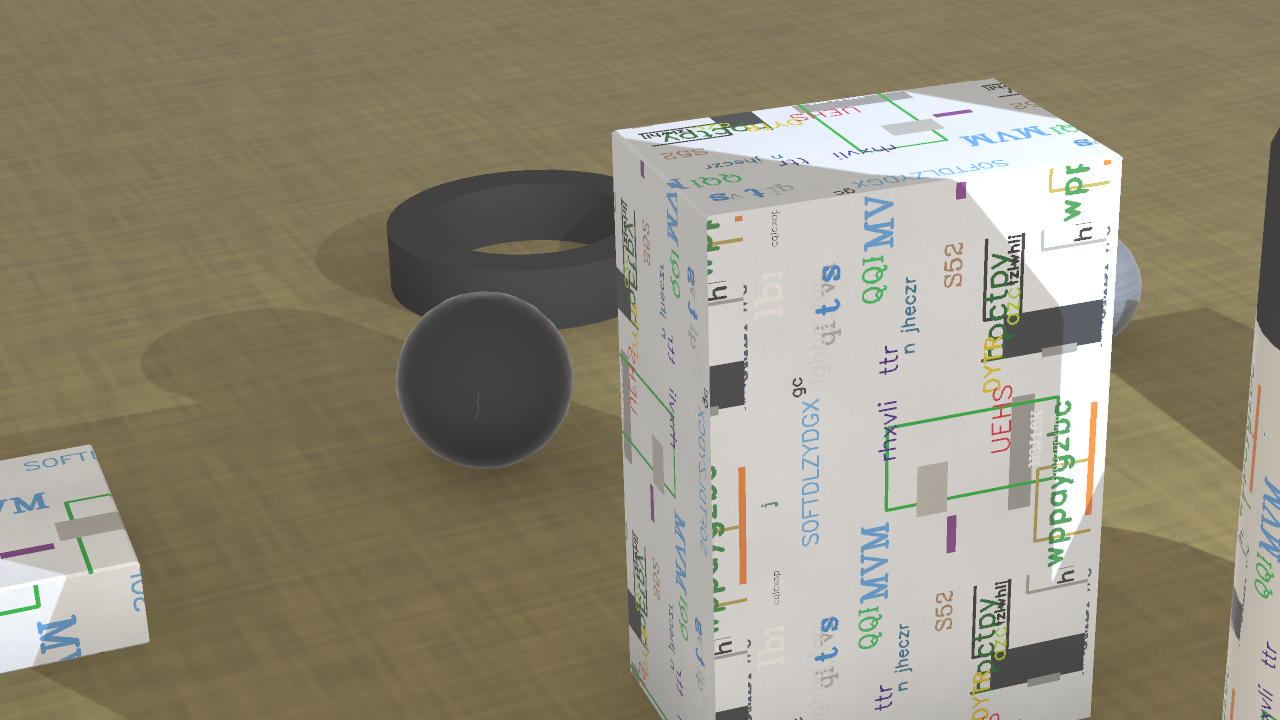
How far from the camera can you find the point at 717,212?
0.538 metres

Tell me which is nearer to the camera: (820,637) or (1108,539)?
(820,637)

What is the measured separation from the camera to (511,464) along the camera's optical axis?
0.767 m

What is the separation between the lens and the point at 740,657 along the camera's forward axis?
1.920ft

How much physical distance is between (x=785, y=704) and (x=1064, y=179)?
0.480ft

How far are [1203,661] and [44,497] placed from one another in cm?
33.6

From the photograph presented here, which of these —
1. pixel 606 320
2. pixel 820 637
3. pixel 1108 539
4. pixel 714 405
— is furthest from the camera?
pixel 606 320

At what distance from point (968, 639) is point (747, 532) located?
73 millimetres

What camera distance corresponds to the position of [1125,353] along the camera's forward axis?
0.842 m

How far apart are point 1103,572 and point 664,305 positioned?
0.642 ft

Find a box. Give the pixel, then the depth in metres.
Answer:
(865, 406), 0.569 metres

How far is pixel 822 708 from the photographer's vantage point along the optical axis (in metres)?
0.600

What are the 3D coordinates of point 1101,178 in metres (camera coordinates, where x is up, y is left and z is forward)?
(0.043, -0.109, 0.567)

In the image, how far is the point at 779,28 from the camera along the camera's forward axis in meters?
1.219

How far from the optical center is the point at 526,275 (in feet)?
2.839

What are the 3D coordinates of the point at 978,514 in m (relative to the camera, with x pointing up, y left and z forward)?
(-0.038, -0.084, 0.593)

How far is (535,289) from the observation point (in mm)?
868

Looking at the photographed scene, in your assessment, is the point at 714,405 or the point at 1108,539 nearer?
the point at 714,405
